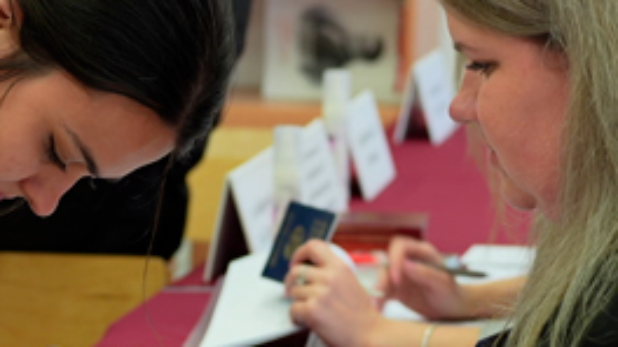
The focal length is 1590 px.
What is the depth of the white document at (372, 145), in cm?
370.1
